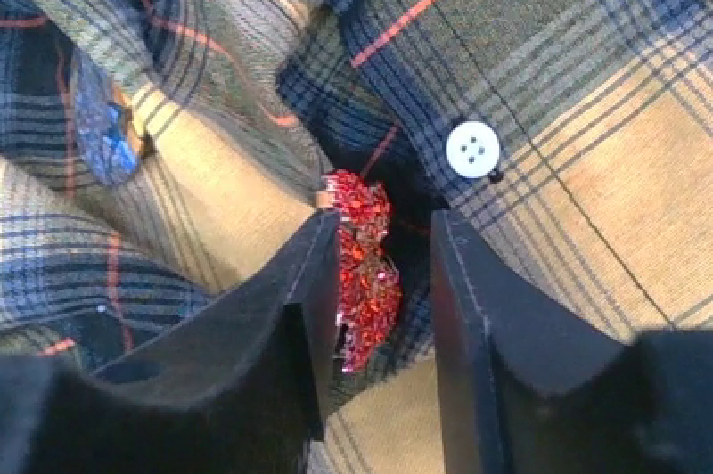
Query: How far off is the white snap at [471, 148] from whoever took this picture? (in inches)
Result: Approx. 6.6 inches
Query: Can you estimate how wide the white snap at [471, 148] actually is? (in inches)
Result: Approx. 0.5 inches
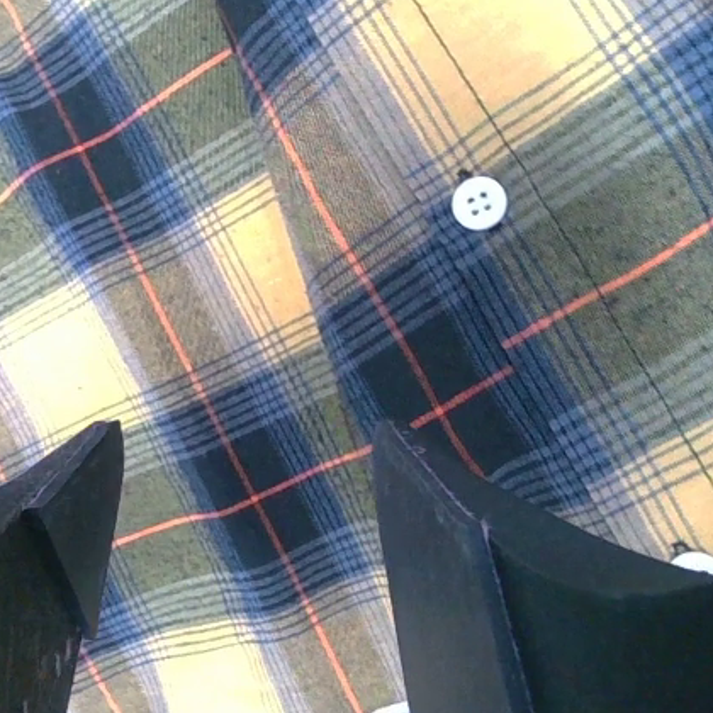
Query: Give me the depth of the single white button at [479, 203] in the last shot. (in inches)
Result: Approx. 6.8 inches
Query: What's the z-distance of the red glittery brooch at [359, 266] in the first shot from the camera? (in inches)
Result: Approx. 6.9 inches
